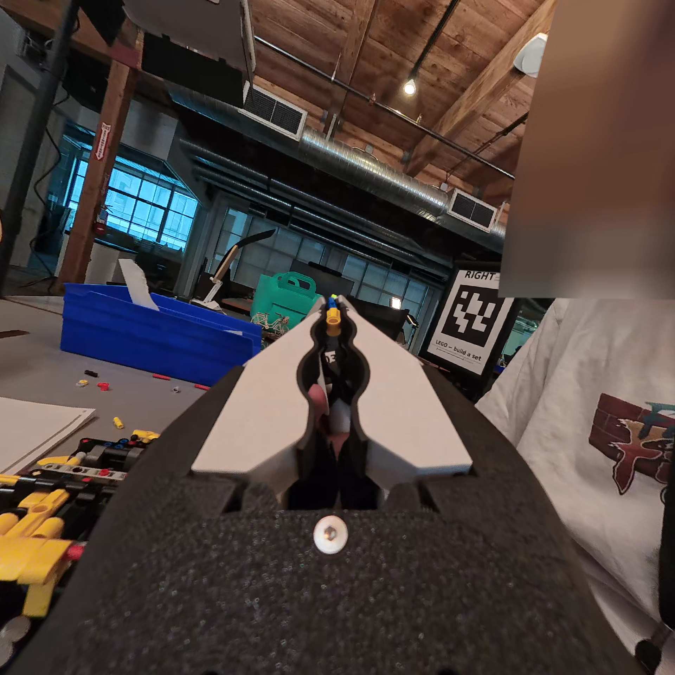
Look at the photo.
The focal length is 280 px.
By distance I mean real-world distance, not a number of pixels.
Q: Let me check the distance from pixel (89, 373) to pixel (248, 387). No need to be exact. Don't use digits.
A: Seventeen inches
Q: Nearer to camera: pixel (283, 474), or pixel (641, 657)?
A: Pixel (283, 474)
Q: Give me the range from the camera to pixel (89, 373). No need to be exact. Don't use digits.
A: Fifteen inches
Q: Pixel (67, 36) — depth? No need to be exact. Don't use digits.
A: Twenty-one inches
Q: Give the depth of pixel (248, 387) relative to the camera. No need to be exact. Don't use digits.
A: Three inches
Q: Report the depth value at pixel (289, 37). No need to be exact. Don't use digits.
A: One hundred fifteen inches
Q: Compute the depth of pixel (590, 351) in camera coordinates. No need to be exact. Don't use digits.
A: Eleven inches
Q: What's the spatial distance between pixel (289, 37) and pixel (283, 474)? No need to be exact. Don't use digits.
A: One hundred sixty-eight inches
